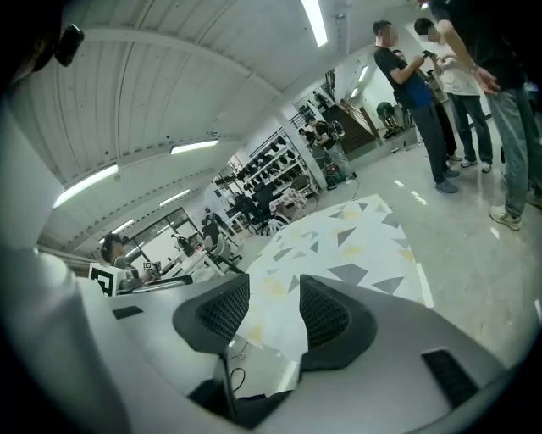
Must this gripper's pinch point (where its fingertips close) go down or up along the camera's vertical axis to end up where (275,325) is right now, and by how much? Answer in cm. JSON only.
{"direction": "down", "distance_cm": 27.1}

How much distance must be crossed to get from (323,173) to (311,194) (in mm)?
820

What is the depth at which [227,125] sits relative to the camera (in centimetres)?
303.6

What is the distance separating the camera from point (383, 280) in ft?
0.750

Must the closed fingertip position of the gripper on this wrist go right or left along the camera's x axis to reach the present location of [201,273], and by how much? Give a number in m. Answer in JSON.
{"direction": "left", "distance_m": 0.919}

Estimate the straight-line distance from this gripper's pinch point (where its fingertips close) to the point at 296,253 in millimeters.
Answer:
482

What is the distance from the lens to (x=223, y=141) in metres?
3.445

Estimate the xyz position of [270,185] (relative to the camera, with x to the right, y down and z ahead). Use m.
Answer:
(-0.059, -0.703, 3.190)

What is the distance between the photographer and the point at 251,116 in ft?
10.755

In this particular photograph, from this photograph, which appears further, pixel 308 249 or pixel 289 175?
pixel 289 175

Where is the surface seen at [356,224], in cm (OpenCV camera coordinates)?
(33.9, 4.5, 46.5)

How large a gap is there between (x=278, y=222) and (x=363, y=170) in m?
2.560

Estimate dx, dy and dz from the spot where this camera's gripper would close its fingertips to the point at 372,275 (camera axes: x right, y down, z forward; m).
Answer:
(0.260, 0.107, 0.154)

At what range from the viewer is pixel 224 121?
9.080 feet

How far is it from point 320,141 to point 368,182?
4.215 ft

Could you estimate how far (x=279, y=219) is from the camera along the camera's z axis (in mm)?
2290

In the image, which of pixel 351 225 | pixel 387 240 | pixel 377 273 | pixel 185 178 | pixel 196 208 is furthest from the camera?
pixel 196 208

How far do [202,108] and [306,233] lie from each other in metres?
2.907

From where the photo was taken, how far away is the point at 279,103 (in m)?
2.957

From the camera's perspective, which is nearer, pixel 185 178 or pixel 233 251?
pixel 233 251

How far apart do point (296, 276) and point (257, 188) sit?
9.613ft

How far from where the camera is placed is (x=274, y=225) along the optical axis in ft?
7.089

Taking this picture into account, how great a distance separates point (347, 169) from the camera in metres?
2.516

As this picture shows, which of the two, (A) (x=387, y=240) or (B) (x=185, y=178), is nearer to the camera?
(A) (x=387, y=240)

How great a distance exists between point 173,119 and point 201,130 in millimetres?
942

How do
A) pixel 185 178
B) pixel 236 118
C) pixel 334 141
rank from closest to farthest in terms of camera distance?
pixel 334 141 < pixel 236 118 < pixel 185 178

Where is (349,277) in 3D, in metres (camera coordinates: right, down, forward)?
(0.211, 0.178, 0.303)
